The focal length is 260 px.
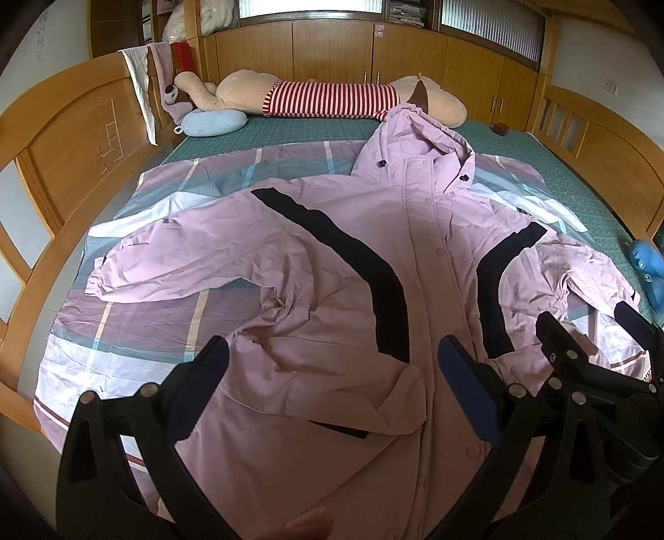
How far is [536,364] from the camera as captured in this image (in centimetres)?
21.2

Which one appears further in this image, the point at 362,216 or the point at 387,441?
the point at 362,216

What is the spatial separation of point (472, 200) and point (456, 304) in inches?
10.81

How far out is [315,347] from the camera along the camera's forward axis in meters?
0.243

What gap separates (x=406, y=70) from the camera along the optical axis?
0.938 meters

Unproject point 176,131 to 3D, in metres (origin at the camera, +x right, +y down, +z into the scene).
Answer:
(-0.577, -0.495, 0.725)

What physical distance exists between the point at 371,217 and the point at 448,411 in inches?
12.63

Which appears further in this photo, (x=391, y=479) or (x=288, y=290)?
(x=288, y=290)

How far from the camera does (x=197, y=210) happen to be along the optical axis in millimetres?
428

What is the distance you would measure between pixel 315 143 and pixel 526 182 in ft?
2.250

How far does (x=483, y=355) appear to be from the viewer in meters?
0.249

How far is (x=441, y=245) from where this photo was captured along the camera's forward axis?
390mm

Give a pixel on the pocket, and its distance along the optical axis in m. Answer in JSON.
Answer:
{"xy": [338, 429], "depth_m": 0.194}

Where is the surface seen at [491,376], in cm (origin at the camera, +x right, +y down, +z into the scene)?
(5.6, 3.9, 7.1)

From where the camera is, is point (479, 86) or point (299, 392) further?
point (479, 86)

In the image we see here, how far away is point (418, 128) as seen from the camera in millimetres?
607

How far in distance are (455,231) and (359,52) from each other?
104.3cm

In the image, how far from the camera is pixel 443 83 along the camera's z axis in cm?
97.0
